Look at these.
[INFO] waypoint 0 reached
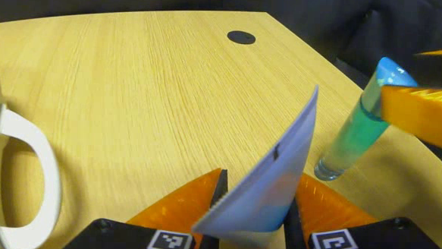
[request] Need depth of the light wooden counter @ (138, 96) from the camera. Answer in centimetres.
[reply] 27.5 centimetres
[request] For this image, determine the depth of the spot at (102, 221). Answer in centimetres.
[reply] 8.4 centimetres
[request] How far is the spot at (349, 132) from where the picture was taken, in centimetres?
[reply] 17.4 centimetres
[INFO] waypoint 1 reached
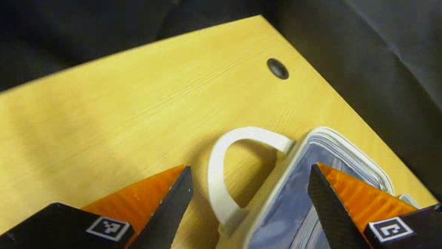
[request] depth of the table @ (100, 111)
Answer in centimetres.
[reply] 24.8 centimetres
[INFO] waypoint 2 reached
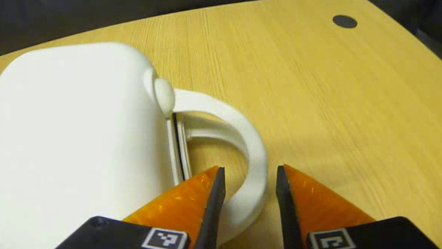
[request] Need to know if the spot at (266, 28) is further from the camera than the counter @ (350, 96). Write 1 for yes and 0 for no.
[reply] 1
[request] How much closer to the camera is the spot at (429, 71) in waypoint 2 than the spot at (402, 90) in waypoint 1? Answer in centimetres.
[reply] 14.0 centimetres
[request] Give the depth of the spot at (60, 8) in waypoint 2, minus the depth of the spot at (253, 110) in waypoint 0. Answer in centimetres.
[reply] 12.8 centimetres
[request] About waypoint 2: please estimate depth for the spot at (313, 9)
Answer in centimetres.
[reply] 45.1 centimetres
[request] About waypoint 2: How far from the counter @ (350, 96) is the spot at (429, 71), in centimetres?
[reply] 20.5 centimetres
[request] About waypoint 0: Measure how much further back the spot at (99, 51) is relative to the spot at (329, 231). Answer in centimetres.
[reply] 24.6 centimetres
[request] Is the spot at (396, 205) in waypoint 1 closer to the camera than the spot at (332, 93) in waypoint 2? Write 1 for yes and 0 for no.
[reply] 1
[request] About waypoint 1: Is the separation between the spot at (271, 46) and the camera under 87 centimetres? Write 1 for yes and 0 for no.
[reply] 1
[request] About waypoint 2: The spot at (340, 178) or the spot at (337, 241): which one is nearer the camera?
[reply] the spot at (337, 241)
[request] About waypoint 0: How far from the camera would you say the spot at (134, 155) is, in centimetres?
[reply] 22.2 centimetres
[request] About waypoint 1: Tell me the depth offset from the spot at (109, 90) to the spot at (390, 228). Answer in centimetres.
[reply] -19.7 centimetres
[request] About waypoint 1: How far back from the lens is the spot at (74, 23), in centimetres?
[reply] 51.0 centimetres
